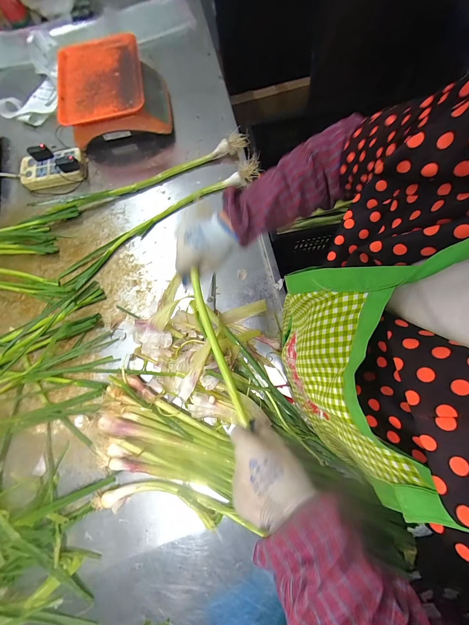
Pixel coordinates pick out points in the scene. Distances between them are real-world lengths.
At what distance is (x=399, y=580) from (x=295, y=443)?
0.27 m

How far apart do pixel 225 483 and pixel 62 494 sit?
355mm

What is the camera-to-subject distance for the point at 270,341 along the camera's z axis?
0.58 m

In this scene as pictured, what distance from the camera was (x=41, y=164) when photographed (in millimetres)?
728

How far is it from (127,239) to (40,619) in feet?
2.69

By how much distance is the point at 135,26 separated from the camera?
88.2 centimetres

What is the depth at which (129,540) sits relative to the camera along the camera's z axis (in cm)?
52.6

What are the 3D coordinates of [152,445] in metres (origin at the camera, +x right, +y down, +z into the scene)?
(-0.168, 0.271, 0.521)

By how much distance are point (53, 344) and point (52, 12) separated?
1232mm

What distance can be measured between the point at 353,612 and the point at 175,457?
0.38 meters

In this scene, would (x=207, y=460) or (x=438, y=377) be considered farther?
(x=207, y=460)

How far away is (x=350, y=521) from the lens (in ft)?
1.53

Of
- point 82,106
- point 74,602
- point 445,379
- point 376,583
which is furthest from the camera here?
point 82,106

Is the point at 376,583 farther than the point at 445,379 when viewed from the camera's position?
Yes

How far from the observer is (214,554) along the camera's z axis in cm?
51.2

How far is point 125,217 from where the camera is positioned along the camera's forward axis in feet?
2.32

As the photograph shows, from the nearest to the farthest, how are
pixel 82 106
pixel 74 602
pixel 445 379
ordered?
pixel 445 379
pixel 74 602
pixel 82 106

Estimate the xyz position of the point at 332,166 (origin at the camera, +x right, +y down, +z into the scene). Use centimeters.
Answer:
(13.8, -20.7, 35.2)

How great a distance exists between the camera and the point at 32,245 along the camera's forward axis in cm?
66.9

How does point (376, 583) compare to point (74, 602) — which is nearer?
point (376, 583)

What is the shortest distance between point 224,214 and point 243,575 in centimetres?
68.2

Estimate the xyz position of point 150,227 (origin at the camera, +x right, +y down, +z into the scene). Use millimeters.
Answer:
(-231, -234, 686)

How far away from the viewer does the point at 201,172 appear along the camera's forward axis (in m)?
0.72
